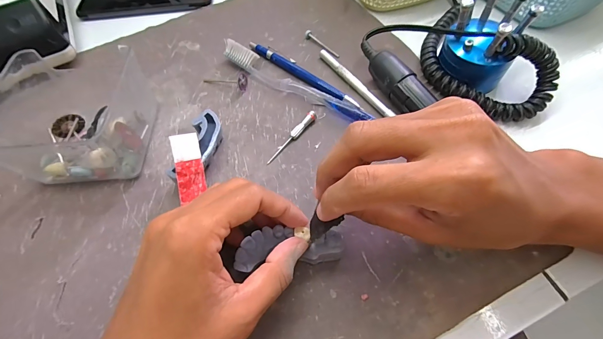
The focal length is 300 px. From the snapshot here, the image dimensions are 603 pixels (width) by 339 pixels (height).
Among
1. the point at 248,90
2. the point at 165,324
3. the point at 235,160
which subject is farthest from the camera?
the point at 248,90

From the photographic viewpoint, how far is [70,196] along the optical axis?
0.787 feet

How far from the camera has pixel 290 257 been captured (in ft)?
0.58

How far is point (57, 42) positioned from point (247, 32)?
0.18 m

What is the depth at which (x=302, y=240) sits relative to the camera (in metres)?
0.19

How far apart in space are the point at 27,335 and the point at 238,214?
0.548 feet

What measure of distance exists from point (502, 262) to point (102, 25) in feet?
1.52

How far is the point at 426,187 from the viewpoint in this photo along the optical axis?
4.97 inches

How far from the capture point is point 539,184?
152mm

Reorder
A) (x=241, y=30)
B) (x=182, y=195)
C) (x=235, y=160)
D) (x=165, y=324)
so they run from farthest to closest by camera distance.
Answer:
1. (x=241, y=30)
2. (x=235, y=160)
3. (x=182, y=195)
4. (x=165, y=324)

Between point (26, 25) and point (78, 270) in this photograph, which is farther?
point (26, 25)

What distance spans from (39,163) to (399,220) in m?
0.28

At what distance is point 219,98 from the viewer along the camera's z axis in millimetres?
285

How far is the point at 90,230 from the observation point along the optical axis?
225 millimetres

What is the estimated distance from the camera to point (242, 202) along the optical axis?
0.16 meters

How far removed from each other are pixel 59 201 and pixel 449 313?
0.974ft

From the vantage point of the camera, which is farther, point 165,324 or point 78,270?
point 78,270

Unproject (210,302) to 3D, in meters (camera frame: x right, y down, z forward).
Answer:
(-0.045, 0.066, 0.149)

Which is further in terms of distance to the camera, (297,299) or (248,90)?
(248,90)

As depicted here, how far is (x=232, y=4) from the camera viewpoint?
0.35 m

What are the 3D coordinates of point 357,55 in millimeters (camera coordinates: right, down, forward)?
(56, -114, 301)

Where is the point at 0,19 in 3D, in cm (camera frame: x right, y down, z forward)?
(-26.3, -13.1, 26.2)

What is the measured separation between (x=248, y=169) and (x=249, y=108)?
65 mm
